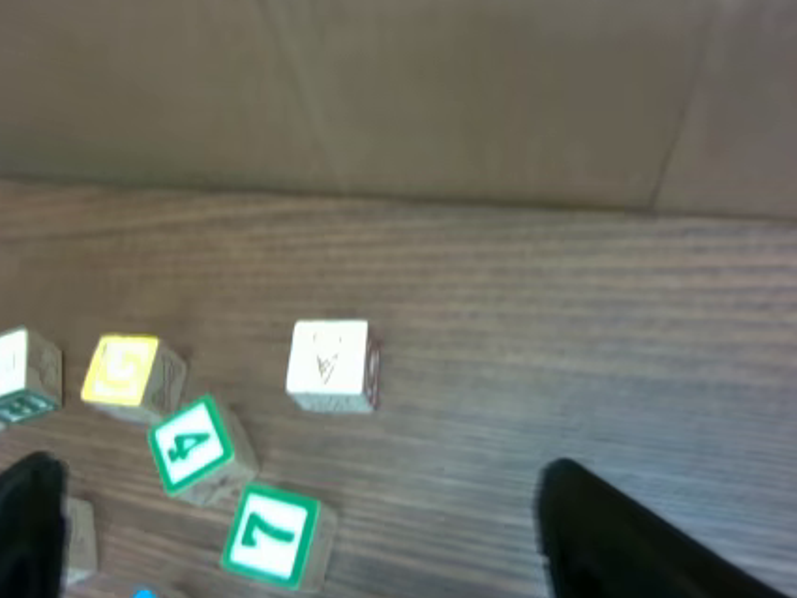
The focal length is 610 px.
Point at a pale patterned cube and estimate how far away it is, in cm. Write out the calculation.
Position in the image: (14, 396)
Opposite edges: (15, 330), (15, 422)
Size in the image = 422 - 330 = 92 px
Real size ≈ 4.5 cm
Depth = focal length × real size / size in the image = 610 × 4.5 / 92 = 29.8 cm
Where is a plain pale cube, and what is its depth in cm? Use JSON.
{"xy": [334, 345], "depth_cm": 24.1}
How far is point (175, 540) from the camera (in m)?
0.25
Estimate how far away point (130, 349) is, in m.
0.26
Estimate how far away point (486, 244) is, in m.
0.28
